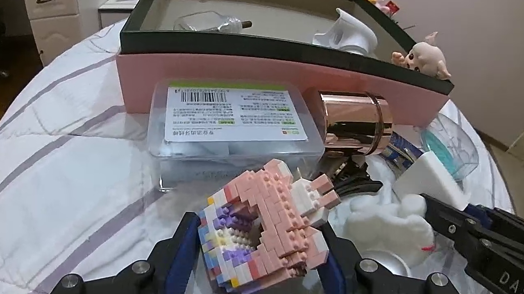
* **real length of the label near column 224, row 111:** 7.0 cm
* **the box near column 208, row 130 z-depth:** 12.0 cm
